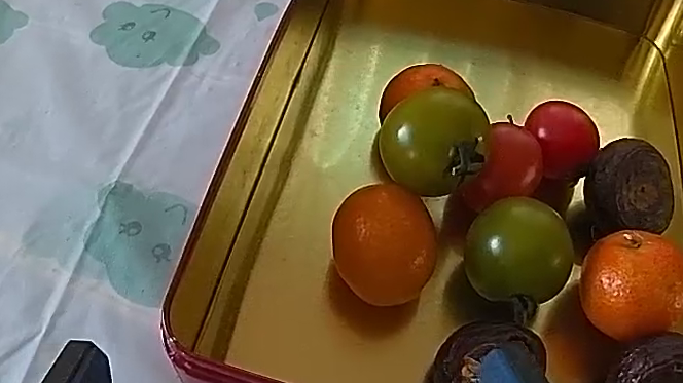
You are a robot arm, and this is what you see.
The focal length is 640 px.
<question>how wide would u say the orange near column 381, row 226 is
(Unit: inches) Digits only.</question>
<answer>1.3</answer>
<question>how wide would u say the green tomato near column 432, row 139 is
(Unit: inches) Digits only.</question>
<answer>1.5</answer>
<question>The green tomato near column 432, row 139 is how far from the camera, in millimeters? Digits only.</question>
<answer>192</answer>
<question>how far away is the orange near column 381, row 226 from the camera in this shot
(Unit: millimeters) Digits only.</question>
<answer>194</answer>
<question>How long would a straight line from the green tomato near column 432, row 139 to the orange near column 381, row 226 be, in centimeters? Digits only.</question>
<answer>3.1</answer>
